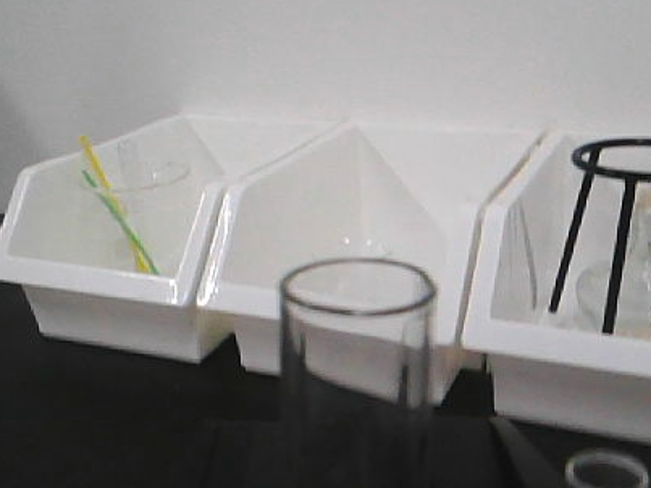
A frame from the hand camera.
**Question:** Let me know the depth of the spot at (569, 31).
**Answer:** 54.6 centimetres

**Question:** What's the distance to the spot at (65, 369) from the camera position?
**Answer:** 53.3 centimetres

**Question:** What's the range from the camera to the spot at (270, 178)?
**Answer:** 51.0 centimetres

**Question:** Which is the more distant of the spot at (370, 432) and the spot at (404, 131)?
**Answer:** The spot at (404, 131)

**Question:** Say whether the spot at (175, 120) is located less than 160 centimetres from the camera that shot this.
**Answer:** Yes

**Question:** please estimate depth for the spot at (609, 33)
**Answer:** 53.6 centimetres

